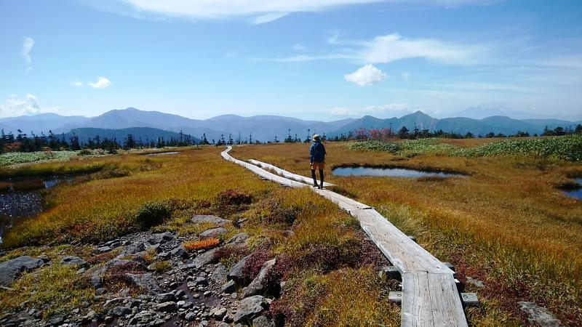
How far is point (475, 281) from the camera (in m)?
6.40
